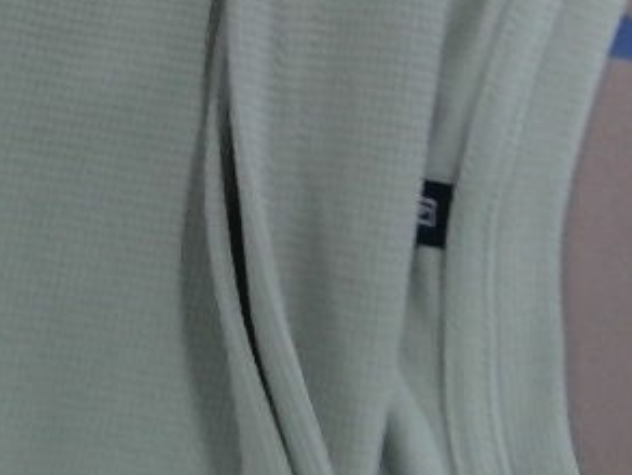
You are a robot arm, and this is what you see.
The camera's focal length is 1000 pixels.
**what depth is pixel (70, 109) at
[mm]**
About 210 millimeters.

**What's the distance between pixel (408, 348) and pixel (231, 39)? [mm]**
About 77 millimeters.

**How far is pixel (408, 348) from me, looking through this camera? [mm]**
About 221 millimeters.

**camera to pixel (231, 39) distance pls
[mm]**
About 211 millimeters.

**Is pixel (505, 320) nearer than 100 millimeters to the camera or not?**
No.

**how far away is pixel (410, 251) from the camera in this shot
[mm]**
About 222 millimeters.

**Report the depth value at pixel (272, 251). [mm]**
About 213 millimeters.

